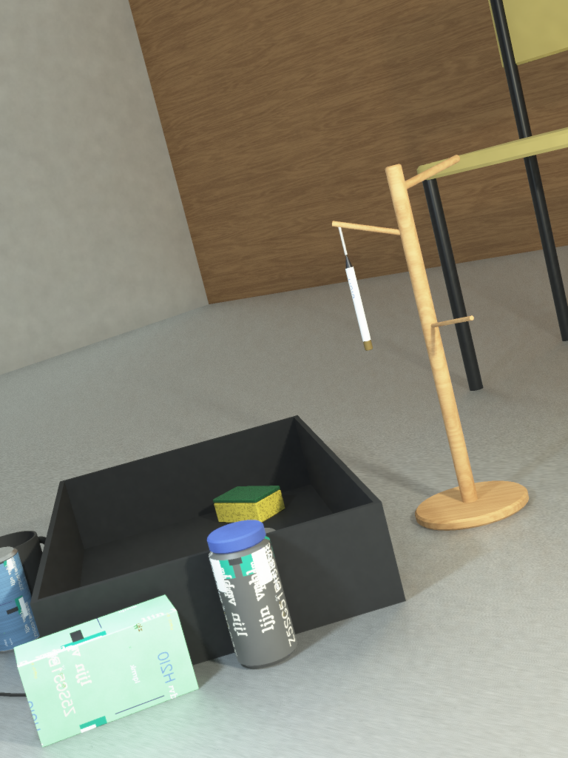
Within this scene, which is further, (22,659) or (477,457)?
(477,457)

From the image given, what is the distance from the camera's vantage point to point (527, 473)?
1611mm

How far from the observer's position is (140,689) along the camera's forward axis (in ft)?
3.766

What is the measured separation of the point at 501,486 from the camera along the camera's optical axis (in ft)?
5.034

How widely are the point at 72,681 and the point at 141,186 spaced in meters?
4.686

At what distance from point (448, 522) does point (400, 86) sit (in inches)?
138.88

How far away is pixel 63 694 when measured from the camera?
1.124 metres

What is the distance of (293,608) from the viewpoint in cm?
124.1

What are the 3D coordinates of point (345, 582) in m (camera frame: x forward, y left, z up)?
(1.246, -0.069, -0.228)

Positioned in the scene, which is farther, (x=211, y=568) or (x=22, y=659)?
(x=211, y=568)

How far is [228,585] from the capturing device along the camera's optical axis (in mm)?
1163

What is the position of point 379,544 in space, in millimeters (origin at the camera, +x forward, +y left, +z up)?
(1246, -107, -186)

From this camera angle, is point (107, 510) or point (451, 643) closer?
point (451, 643)

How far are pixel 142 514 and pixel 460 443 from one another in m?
0.580

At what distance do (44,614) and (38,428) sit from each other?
80.14 inches

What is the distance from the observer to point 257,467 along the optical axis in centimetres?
182.2

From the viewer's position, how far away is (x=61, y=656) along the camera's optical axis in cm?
112.0
